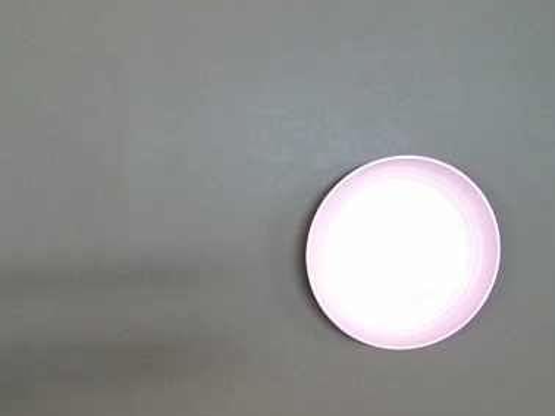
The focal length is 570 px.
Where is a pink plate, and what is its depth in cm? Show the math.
Location: (404, 237)
Edge pixels: (403, 156), (403, 349)
Size in the image = 349 - 156 = 193 px
Actual size: about 19.5 cm
Depth = focal length * actual size / size in the image = 570 * 19.5 / 193 = 57.6 cm
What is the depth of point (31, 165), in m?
0.584
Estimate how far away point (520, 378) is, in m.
0.609
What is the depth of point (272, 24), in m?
0.563
